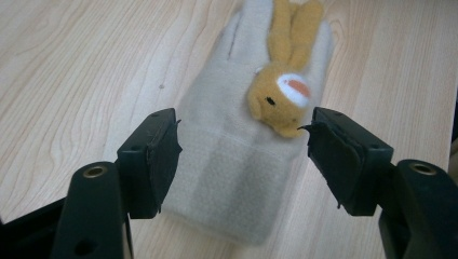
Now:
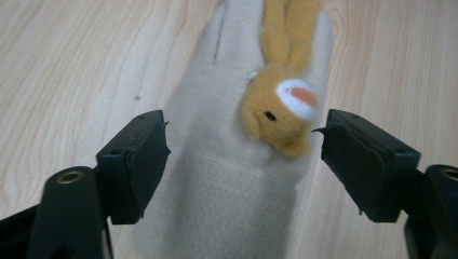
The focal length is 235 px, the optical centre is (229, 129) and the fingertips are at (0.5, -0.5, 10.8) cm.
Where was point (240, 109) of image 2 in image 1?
[247, 95]
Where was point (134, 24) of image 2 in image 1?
[162, 25]
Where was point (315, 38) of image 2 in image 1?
[316, 44]
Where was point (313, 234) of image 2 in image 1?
[304, 210]
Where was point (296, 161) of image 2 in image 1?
[291, 142]
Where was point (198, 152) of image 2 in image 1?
[210, 128]
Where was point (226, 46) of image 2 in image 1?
[239, 46]
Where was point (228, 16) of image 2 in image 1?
[242, 22]
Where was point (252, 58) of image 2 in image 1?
[259, 56]
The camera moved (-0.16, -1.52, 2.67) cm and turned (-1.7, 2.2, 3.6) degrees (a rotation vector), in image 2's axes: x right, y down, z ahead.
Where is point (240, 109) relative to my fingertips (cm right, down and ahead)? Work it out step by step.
Same point in image 1: (247, 95)
Lens distortion: small
With the camera's turn undone = (247, 95) rotated by (1.7, -2.2, -3.6) degrees = (236, 87)
Shift in y = 87 - 109 = -22 px
Pixels from centre = 87 - 129 = -42 px
Depth = (focal length * move down - pixels from centre * move ahead) / shift = (235 * (-1.52) - (-42) * 2.67) / (-22) = (-357.2 - (-112.14)) / (-22) = -245.06 / (-22) = 11.1 cm
Right of the camera = (x - centre x) * depth / focal length = (240 - 229) * 11.1 / 235 = 0.5 cm
Down from the camera = (y - centre y) * depth / focal length = (109 - 129) * 11.1 / 235 = -0.9 cm
From the fingertips = (right, down, depth) - fingertips = (0.5, -0.9, 11.1) - (0.5, -0.5, 10.8) = (0.0, -0.4, 0.3) cm
Is that point where the fingertips would close? yes
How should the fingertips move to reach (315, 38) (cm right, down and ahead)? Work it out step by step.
Same point in image 1: (316, 44)
Lens distortion: small
With the camera's turn undone = (316, 44) rotated by (1.7, -2.2, -3.6) degrees = (301, 32)
Shift in x = 301 - 315 = -14 px
Pixels from centre = 301 - 229 = 72 px
Depth = (focal length * move right - pixels from centre * move ahead) / shift = (235 * (-0.16) - 72 * 2.67) / (-14) = (-37.6 - 192.24) / (-14) = -229.84 / (-14) = 16.4 cm
Right of the camera = (x - centre x) * depth / focal length = (315 - 229) * 16.4 / 235 = 6.0 cm
Down from the camera = (y - centre y) * depth / focal length = (38 - 129) * 16.4 / 235 = -6.4 cm
From the fingertips = (right, down, depth) - fingertips = (6.0, -6.4, 16.4) - (0.5, -0.5, 10.8) = (5.5, -5.9, 5.6) cm
Is that point where the fingertips would close? no
